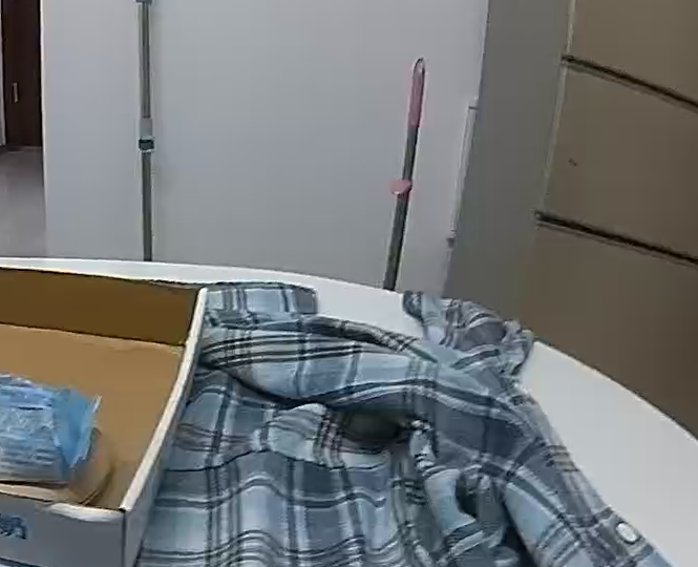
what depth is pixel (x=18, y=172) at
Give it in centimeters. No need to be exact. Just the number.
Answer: 337
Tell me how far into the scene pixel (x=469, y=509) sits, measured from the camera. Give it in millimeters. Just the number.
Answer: 248
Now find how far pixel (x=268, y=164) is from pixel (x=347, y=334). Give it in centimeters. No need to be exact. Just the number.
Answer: 110
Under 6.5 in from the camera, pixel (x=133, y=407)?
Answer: No.
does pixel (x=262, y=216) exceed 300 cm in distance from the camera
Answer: No.
